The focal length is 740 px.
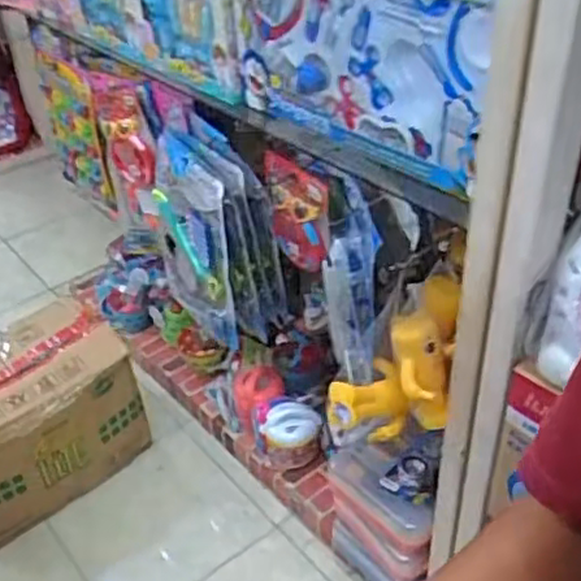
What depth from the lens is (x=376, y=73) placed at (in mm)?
1023

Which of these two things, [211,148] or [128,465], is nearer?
[211,148]

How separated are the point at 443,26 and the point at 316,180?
437mm

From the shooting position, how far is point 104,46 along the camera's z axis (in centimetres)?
151.0

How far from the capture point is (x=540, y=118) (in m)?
0.72

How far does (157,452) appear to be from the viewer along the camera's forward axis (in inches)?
72.95

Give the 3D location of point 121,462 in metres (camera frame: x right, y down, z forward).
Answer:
(-0.412, 0.419, 1.793)

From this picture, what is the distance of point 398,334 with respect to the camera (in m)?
1.14

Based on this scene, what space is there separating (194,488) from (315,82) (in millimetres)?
1153

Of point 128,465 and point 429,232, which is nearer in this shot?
point 429,232

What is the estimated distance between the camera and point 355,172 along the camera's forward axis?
1112mm

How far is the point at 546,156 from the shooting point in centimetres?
74.9

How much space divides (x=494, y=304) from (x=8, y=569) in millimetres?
1269

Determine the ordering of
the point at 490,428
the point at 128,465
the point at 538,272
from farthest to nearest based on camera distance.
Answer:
the point at 128,465 > the point at 490,428 > the point at 538,272

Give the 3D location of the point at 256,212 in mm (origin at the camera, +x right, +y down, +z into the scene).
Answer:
(-64, -147, 1404)

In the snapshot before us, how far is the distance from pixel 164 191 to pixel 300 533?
82.1 cm

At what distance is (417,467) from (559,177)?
0.77 metres

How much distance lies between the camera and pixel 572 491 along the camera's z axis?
382 mm

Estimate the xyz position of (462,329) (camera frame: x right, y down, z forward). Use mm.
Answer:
(218, 50, 952)

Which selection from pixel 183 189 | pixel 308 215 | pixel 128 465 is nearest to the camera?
pixel 308 215

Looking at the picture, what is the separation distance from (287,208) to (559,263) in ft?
1.91

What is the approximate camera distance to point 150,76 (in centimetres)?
151.0

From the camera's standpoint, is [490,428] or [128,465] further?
[128,465]
